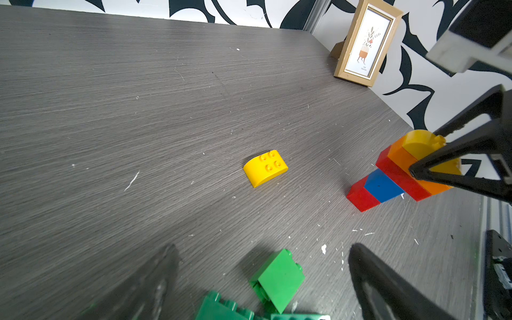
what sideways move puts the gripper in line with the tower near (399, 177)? 171 millimetres right to line up with the tower near (399, 177).
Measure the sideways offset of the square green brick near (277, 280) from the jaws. Estimate: 15 millimetres right.
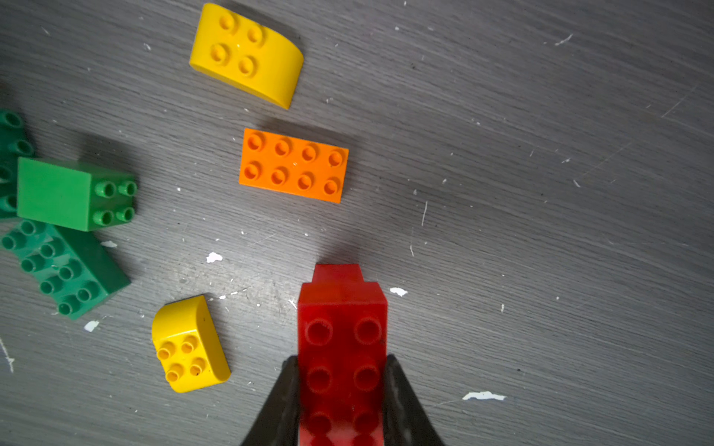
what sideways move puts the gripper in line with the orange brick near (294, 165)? 31 millimetres left to line up with the orange brick near (294, 165).
